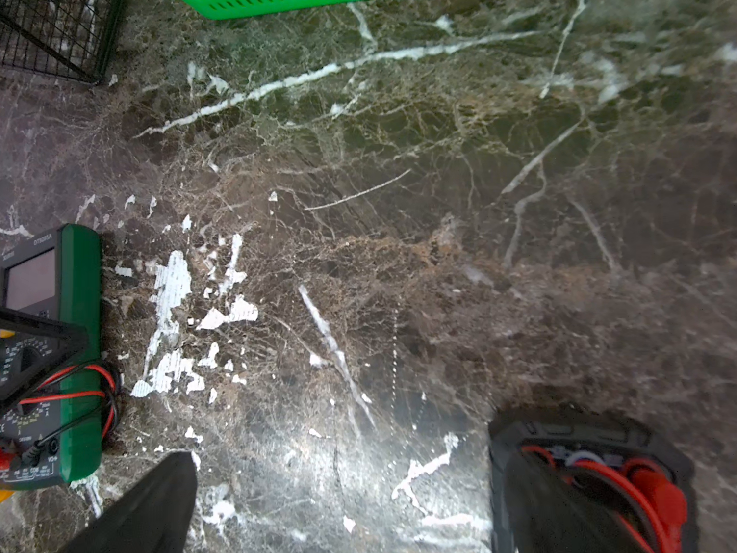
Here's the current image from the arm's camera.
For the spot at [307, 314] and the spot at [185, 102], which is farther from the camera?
The spot at [185, 102]

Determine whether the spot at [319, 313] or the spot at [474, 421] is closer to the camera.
The spot at [474, 421]

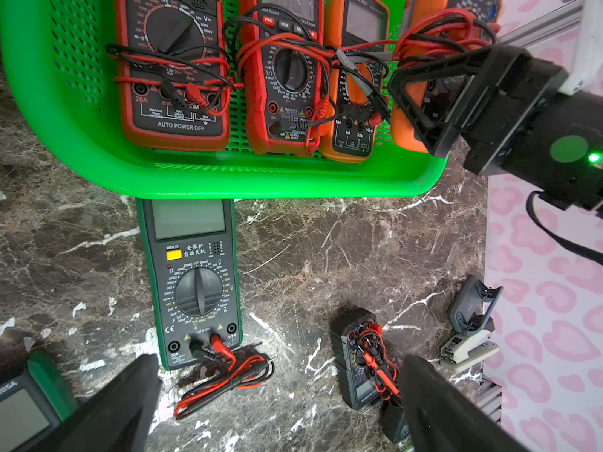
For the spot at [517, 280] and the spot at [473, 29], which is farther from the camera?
The spot at [517, 280]

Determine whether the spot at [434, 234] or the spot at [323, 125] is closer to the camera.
The spot at [323, 125]

